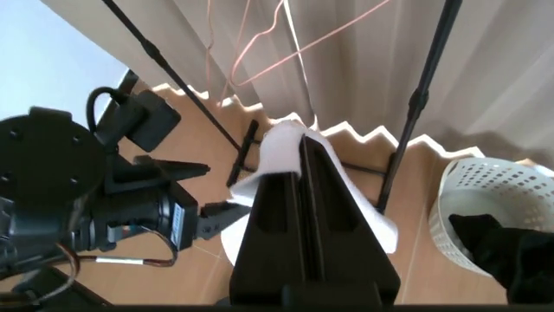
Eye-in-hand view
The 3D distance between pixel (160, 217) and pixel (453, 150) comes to 1348 millimeters.
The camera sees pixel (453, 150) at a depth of 1261 millimeters.
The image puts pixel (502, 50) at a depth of 716 millimeters.
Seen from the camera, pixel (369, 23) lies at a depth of 766 millimeters.
